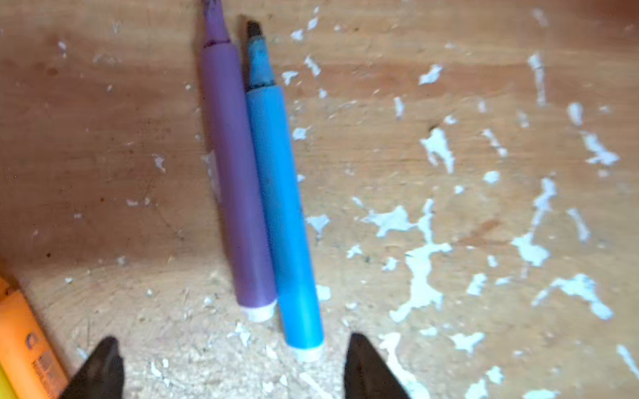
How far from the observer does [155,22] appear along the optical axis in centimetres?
15.2

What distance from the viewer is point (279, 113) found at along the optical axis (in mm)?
162

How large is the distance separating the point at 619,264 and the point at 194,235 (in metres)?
0.193

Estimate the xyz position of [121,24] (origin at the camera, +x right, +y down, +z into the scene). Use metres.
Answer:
(-0.078, -0.064, 0.148)

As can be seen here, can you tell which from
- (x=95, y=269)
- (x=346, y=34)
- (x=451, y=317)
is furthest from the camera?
(x=451, y=317)

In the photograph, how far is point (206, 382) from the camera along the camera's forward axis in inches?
6.87

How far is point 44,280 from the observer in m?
0.149

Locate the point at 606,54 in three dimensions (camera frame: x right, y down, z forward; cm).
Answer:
(13.1, -6.6, 22.4)

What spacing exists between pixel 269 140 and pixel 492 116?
10.5 centimetres

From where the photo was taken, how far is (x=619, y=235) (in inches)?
9.17

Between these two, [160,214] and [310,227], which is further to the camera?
[310,227]

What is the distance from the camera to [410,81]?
0.629 feet

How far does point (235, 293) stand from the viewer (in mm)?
167

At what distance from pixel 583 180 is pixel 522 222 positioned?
3.6cm

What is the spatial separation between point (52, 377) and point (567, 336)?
21.5 centimetres

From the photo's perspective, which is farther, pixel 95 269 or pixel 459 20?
pixel 459 20

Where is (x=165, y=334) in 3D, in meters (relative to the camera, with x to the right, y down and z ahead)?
(-0.061, 0.049, 0.167)

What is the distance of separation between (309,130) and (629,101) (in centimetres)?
15.6

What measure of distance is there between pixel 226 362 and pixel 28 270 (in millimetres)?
84

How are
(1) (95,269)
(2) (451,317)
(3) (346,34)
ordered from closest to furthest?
(1) (95,269) < (3) (346,34) < (2) (451,317)

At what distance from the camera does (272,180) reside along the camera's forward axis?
0.164 meters

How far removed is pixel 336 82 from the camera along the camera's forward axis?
18.1 cm

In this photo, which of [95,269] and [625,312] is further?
[625,312]
